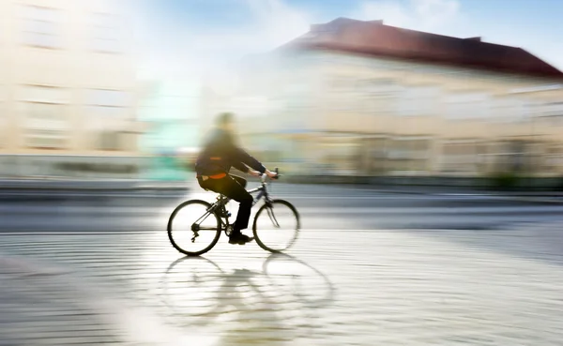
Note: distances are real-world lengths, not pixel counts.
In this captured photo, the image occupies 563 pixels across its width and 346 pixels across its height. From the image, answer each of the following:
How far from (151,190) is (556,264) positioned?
14518 mm

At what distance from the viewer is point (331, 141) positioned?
36719 mm

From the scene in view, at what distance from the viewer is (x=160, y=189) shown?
21125mm

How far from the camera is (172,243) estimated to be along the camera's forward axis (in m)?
7.89

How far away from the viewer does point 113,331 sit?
4.70 m

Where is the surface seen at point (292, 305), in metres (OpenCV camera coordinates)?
(0.09, 1.12, 5.67)

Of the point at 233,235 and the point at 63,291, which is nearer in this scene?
the point at 63,291

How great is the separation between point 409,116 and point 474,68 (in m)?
5.48

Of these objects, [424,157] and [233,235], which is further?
[424,157]

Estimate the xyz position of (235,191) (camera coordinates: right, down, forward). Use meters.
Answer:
(-0.53, 0.22, 7.68)

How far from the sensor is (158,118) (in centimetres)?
2378

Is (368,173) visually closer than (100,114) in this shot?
No

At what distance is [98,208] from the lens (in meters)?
14.1

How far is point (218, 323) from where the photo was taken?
503cm

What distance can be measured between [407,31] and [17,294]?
39306mm

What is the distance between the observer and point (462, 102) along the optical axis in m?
39.9

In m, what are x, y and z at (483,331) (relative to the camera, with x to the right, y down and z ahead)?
(1.54, 1.20, 5.08)

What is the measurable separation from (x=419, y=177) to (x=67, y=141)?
54.2ft

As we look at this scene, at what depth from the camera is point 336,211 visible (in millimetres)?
15102

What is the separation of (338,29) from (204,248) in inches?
1272

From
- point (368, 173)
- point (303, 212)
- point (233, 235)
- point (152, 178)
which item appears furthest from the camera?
point (368, 173)

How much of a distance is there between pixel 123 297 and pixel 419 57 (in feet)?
116

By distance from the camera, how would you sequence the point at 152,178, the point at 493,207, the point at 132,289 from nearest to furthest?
the point at 132,289 → the point at 493,207 → the point at 152,178
